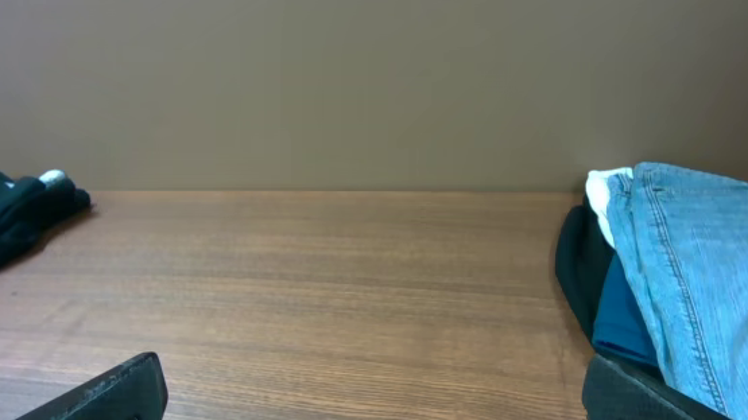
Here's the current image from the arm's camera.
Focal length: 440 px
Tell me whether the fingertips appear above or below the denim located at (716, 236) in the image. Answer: below
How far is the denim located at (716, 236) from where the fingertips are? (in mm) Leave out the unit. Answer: 430
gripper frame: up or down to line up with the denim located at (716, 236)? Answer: down
